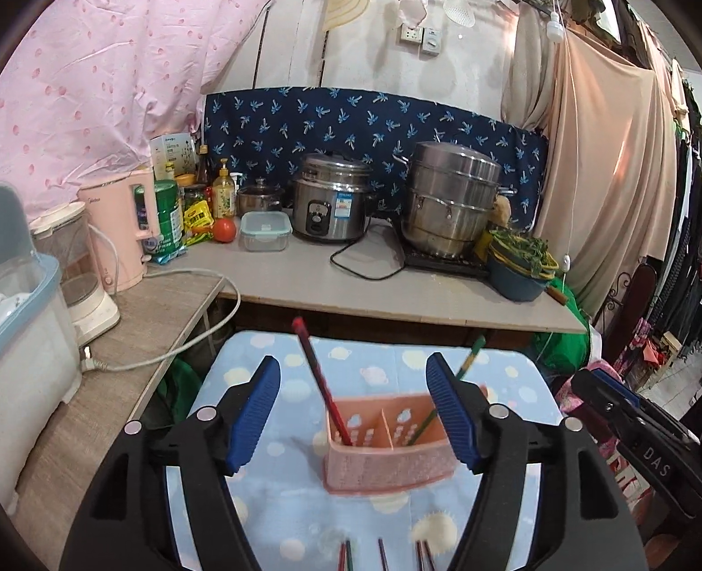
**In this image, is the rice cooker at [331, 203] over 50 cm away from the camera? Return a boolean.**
true

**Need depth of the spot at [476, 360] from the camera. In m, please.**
0.529 m

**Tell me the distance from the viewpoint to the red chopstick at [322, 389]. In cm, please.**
23.6 cm

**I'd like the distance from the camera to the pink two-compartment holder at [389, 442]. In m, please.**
0.250 m

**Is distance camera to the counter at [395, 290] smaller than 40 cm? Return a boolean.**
false

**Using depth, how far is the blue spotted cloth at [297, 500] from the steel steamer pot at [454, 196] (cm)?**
74.3 cm

